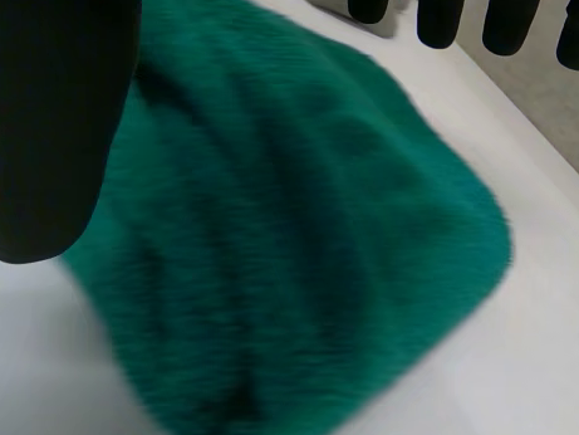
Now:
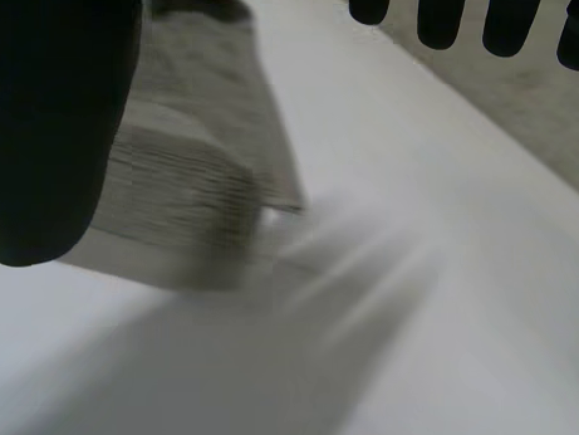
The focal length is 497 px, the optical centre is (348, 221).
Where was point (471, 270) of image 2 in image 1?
out of view
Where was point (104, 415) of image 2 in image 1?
out of view
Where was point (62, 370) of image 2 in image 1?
out of view
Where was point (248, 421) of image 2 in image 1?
out of view
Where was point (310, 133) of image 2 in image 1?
out of view
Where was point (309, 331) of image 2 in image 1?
out of view
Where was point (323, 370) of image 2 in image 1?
out of view
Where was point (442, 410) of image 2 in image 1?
out of view
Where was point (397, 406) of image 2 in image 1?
out of view
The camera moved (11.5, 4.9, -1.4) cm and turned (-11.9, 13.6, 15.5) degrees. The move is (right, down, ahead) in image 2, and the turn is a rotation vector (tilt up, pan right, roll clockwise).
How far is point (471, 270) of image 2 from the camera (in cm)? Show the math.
In image 1: out of view, so can't triangulate
Depth by eye ≈ 33.9 cm
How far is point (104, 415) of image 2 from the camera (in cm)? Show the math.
In image 1: out of view, so can't triangulate
Depth by eye ≈ 15.5 cm
